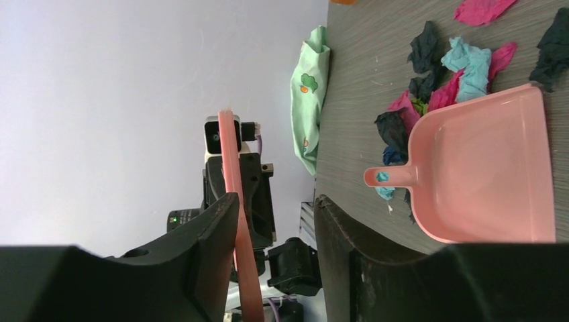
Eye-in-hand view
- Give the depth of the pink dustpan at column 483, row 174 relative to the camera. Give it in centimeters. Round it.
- 28 cm
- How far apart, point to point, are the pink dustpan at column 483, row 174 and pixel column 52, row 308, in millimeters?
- 335 mm
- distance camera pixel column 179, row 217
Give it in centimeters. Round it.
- 37 cm
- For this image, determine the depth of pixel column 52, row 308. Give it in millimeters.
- 33 mm
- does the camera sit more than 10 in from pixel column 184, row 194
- Yes
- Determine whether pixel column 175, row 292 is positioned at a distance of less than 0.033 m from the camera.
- No
